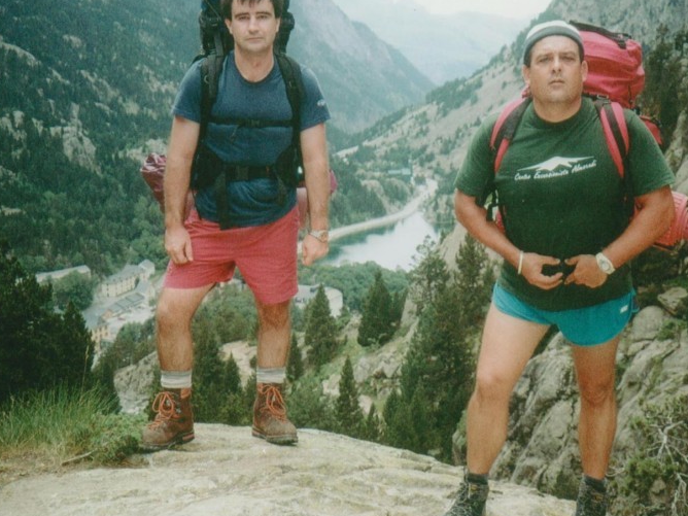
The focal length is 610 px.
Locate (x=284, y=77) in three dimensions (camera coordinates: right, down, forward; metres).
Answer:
(-0.34, -1.05, 3.59)

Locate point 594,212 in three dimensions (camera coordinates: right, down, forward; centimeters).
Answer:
(115, -21, 274)

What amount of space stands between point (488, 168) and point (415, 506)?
6.28 ft

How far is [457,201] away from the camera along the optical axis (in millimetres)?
2939

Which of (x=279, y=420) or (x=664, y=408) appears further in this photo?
(x=664, y=408)

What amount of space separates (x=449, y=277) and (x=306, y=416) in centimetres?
2294

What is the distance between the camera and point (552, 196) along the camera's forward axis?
2754 mm

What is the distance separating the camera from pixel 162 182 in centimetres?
385

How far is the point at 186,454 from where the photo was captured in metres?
3.95

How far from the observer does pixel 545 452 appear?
13995 millimetres

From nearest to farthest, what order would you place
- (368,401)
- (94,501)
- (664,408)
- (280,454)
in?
1. (94,501)
2. (280,454)
3. (664,408)
4. (368,401)

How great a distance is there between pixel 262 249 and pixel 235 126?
2.52 feet

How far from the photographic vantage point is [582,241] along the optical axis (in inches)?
109

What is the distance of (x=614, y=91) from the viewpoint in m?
2.98

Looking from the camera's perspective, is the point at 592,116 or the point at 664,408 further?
the point at 664,408

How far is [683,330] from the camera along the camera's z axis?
15367 millimetres

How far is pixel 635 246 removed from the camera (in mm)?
2697

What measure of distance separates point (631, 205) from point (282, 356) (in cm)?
233

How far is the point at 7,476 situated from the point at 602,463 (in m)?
3.24

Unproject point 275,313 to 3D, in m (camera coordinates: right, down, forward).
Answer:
(-0.43, 0.35, 3.96)

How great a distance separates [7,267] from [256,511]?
34.6 meters

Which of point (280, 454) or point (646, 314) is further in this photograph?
point (646, 314)

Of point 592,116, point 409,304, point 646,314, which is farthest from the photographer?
point 409,304
